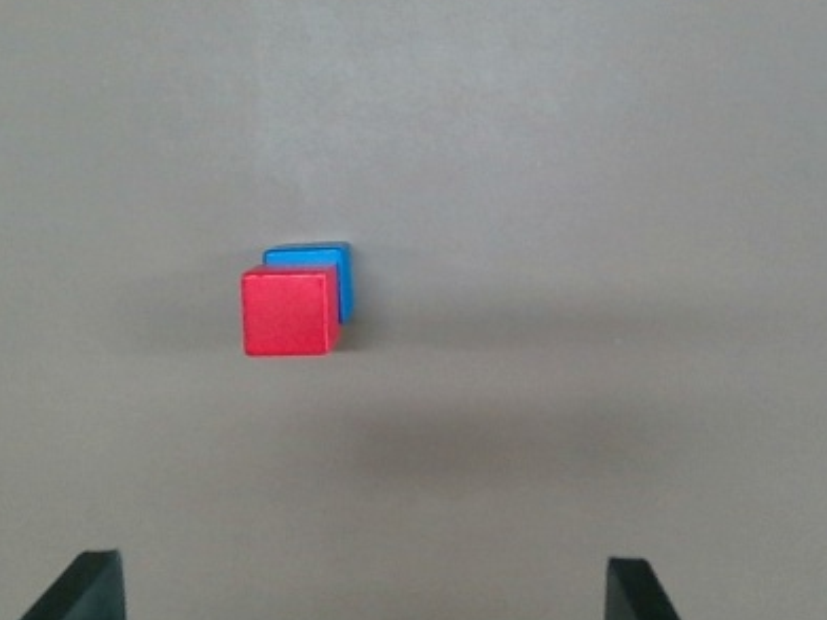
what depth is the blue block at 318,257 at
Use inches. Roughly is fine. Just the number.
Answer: 20
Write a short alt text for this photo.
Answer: Red and blue blocks on a gray surface
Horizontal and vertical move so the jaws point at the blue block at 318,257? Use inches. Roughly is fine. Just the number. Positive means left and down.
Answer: (+2, -1)
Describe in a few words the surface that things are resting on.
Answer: A plain, matte gray surface
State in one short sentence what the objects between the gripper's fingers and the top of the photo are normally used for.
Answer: They are normally used for stacking and building.
